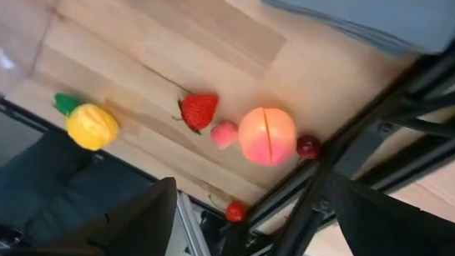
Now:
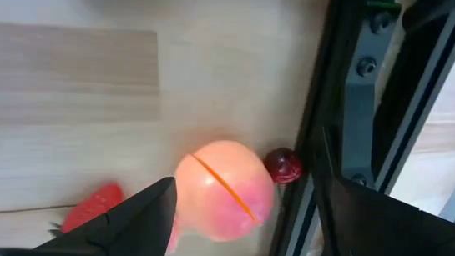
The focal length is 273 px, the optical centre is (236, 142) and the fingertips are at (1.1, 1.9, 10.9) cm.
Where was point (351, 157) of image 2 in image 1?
[342, 167]
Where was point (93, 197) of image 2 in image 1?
[203, 96]
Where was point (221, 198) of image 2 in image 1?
[262, 140]
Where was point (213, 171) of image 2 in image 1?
[267, 124]
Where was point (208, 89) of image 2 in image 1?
[294, 80]
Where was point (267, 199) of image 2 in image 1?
[285, 157]
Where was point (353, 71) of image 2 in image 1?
[375, 125]
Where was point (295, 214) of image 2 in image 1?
[298, 176]
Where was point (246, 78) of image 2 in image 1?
[319, 87]
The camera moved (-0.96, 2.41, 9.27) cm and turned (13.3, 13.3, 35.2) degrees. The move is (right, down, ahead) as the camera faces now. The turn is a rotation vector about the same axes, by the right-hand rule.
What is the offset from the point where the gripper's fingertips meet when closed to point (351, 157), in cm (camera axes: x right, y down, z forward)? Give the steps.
Match in image 1: (342, 167)
Lens distortion: small
Corrected for the turn = (342, 167) rotated by (-13.3, -13.3, -35.2) degrees = (293, 180)
Shift in x = 293 - 351 = -58 px
Pixels from centre = 293 - 236 = 57 px
Depth = (focal length × move right - pixels from centre × move ahead) / shift = (273 × (-0.96) - 57 × 9.27) / (-58) = (-262.08 - 528.39) / (-58) = -790.47 / (-58) = 13.6 cm
Right of the camera = (x - centre x) × depth / focal length = (351 - 236) × 13.6 / 273 = 5.7 cm
Down from the camera = (y - centre y) × depth / focal length = (157 - 142) × 13.6 / 273 = 0.7 cm
From the fingertips = (right, down, depth) - fingertips = (5.7, 0.7, 13.6) - (1.1, 1.9, 10.9) = (4.6, -1.2, 2.7) cm
If I closed now, would that point be between the fingertips? no
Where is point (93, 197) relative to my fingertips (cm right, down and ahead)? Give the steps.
Match in image 1: (203, 96)
Lens distortion: small
Corrected for the turn = (203, 96) rotated by (-13.3, -13.3, -35.2) degrees = (137, 204)
Shift in x = 137 - 93 = 44 px
Pixels from centre = 137 - 236 = -99 px
Depth = (focal length × move right - pixels from centre × move ahead) / shift = (273 × (-0.96) - (-99) × 9.27) / 44 = (-262.08 - (-917.73)) / 44 = 655.65 / 44 = 14.9 cm
Right of the camera = (x - centre x) × depth / focal length = (93 - 236) × 14.9 / 273 = -7.8 cm
Down from the camera = (y - centre y) × depth / focal length = (197 - 142) × 14.9 / 273 = 3.0 cm
From the fingertips = (right, down, depth) - fingertips = (-7.8, 3.0, 14.9) - (1.1, 1.9, 10.9) = (-8.9, 1.1, 4.0) cm
If I closed now, would that point be between the fingertips? no
